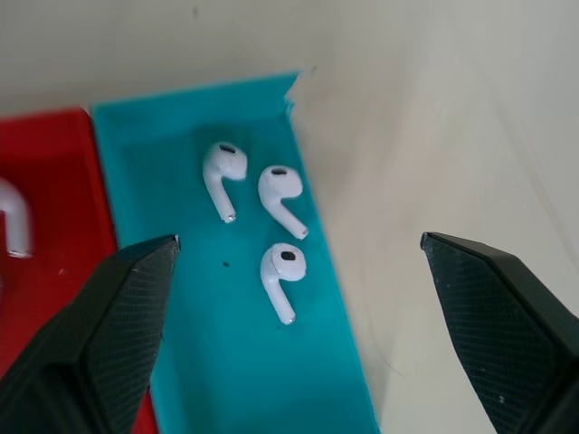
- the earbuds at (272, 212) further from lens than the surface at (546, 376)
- yes
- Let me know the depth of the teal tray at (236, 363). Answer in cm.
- 15.4 cm
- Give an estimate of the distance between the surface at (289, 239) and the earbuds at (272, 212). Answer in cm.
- 1.6 cm
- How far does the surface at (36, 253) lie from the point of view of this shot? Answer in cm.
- 14.6 cm
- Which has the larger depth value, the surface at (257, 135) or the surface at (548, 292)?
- the surface at (257, 135)
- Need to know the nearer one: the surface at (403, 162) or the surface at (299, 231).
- the surface at (299, 231)
